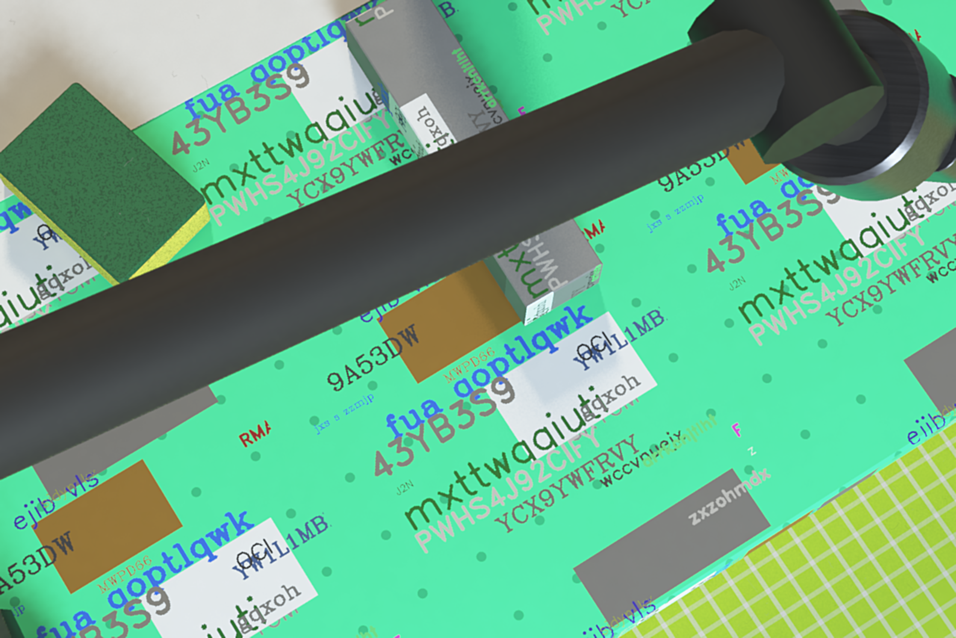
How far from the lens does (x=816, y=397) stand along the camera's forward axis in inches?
47.48

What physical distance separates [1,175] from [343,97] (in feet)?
0.635

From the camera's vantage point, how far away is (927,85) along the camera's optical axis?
0.906 metres

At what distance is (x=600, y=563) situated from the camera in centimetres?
117.9

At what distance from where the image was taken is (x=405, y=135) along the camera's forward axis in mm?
1237

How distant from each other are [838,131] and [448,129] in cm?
37.0

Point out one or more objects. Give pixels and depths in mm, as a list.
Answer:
- sponge (101, 187): 1194 mm

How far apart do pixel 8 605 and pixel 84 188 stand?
0.225m

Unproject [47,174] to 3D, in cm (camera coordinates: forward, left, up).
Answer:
(119.6, 23.2, 7.8)

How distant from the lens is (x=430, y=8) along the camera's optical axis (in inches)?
48.23

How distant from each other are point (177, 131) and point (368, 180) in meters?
0.507

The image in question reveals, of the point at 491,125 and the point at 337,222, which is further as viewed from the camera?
the point at 491,125

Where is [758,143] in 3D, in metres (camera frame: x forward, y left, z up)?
(0.846, -0.107, 0.067)

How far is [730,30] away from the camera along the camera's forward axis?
33.07 inches

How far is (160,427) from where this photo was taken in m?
1.195

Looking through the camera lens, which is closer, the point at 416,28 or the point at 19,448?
the point at 19,448

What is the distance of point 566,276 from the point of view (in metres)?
1.185

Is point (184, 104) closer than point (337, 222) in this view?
No
